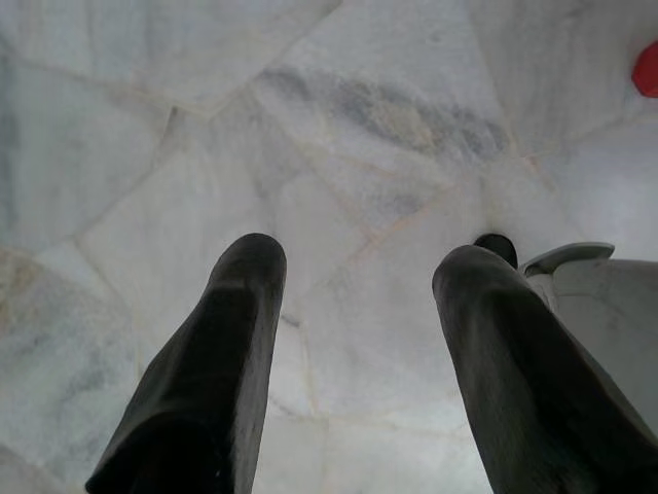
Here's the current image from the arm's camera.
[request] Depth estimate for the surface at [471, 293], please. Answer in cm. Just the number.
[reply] 8.3
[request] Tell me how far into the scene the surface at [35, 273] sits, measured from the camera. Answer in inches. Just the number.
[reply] 28.9
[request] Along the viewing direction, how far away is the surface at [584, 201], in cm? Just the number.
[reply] 60.5
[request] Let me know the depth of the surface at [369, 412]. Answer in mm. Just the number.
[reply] 666
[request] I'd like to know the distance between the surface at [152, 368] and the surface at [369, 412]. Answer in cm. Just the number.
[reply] 65.6
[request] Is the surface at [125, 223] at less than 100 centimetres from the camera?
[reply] Yes
